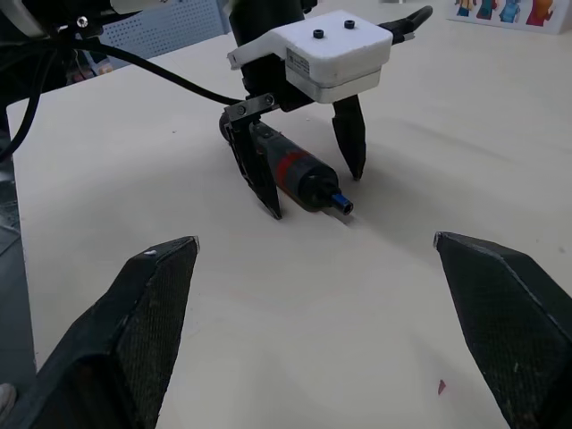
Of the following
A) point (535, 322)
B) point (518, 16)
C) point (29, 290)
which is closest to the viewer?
point (535, 322)

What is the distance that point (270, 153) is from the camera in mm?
283

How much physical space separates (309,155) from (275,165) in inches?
1.10

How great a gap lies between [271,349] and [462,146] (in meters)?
0.235

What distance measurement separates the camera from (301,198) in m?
0.263

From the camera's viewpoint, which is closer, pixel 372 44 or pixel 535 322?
pixel 535 322

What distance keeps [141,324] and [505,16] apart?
62.0 centimetres

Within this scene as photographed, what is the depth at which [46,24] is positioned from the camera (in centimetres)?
20.2

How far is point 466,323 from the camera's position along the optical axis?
0.280 ft

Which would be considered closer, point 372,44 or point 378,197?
point 372,44

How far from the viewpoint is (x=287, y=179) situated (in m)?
0.267

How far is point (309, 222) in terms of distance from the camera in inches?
10.23

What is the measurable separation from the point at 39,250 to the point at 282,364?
226 mm

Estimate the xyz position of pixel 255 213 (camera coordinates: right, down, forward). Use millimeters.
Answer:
(-21, -1, 276)

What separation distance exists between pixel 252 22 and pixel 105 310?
0.675ft

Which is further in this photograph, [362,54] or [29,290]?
[29,290]

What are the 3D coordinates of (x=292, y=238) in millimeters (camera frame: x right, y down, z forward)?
(8, 17, 250)

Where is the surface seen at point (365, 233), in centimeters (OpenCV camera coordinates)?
(5.8, 1.3, 24.3)

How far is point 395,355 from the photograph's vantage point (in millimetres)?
169

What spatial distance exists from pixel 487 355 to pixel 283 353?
0.400 feet

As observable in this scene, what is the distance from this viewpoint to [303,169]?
258mm

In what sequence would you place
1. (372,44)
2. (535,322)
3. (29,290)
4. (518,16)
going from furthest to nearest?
(518,16)
(29,290)
(372,44)
(535,322)

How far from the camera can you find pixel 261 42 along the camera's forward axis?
20.1cm
